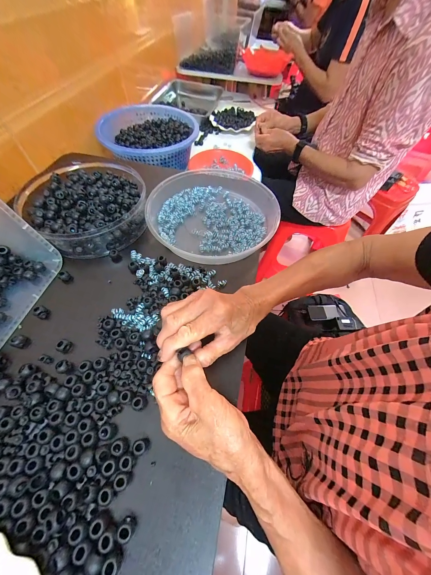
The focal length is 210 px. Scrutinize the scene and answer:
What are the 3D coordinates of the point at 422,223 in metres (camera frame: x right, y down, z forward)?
(1.359, -0.421, 1.377)

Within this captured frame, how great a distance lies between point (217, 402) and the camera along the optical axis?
0.184 meters

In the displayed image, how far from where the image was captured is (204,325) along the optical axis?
0.216 metres

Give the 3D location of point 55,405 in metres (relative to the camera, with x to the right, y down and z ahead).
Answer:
(-0.174, 0.129, 0.229)

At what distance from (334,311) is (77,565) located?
29.49 inches

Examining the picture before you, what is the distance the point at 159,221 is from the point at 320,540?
0.453m

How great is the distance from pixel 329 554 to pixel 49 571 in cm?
23.9

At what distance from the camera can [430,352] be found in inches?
6.86

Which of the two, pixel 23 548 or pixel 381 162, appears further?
pixel 381 162

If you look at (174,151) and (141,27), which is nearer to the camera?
(174,151)

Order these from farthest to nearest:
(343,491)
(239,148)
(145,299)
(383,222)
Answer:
(383,222), (239,148), (145,299), (343,491)

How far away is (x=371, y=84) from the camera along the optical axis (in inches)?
19.51

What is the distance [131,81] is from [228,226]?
3.576 feet

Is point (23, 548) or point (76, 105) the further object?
point (76, 105)

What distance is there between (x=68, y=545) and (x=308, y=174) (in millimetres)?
932

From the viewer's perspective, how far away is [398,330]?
0.214 meters

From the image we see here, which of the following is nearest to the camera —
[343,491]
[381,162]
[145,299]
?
[343,491]

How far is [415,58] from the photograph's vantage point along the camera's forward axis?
0.397 m

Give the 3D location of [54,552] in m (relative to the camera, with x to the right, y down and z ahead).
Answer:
(-0.133, 0.219, 0.174)

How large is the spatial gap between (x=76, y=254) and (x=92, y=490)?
30.4 centimetres

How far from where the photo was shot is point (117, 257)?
1.159 ft

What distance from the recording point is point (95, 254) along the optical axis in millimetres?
347

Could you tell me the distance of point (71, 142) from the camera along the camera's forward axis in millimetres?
797
